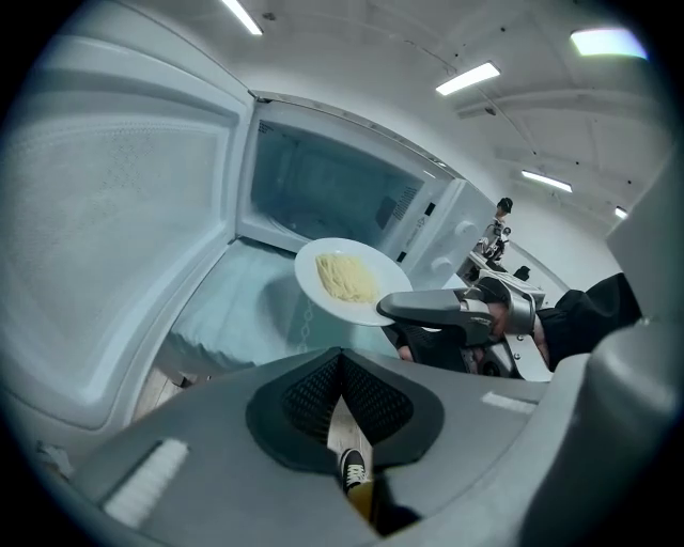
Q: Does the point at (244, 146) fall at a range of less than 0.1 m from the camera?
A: No.
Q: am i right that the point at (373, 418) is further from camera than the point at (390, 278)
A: No.
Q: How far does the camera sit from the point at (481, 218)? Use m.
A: Approximately 0.215 m.
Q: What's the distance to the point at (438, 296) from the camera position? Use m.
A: Approximately 0.143 m.
